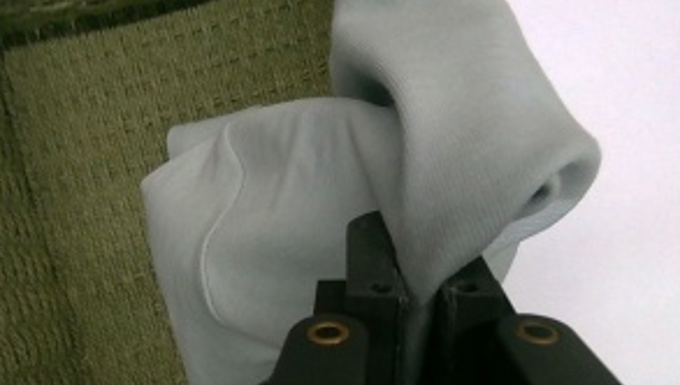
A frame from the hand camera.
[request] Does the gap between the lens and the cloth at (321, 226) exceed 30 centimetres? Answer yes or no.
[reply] no
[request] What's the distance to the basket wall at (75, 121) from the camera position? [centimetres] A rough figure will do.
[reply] about 34 centimetres
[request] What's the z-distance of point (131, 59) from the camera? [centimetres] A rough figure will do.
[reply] about 35 centimetres
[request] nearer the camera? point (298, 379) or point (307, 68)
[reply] point (298, 379)
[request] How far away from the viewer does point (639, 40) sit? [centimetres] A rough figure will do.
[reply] about 39 centimetres
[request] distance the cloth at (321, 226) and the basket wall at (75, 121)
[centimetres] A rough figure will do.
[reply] about 27 centimetres
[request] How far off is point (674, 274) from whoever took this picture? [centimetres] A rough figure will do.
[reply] about 38 centimetres
